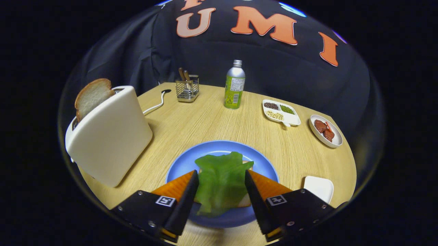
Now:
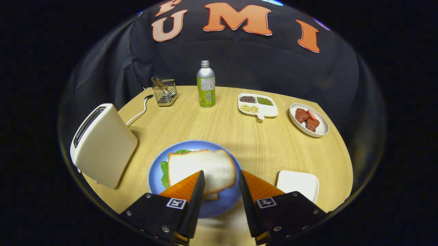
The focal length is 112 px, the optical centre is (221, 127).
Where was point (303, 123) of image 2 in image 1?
[321, 134]
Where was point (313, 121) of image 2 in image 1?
[330, 133]
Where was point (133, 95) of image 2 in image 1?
[147, 88]
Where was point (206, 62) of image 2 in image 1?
[239, 62]
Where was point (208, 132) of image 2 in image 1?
[236, 134]
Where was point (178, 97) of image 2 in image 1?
[199, 95]
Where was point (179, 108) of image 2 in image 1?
[201, 106]
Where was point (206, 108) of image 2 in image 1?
[230, 110]
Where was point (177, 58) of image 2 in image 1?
[199, 57]
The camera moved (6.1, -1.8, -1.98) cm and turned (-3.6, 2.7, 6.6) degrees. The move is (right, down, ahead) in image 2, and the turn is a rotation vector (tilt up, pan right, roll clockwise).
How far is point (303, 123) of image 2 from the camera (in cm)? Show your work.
In image 1: (321, 134)
Lens distortion: too large to triangulate
Depth by eye ≈ 34.5 cm
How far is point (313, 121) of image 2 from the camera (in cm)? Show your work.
In image 1: (330, 133)
Lens distortion: too large to triangulate
Depth by eye ≈ 32.9 cm
